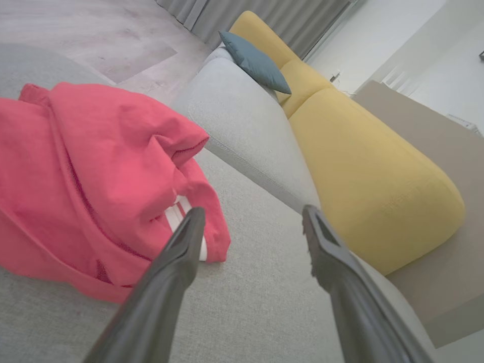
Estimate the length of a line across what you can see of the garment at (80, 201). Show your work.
Physical span ≈ 14.5 cm
Edge pixels: (80, 84), (80, 291)
Span in the image = 291 - 84 = 207 px
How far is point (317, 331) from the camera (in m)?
0.306
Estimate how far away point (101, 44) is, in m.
1.253
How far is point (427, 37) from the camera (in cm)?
159.4
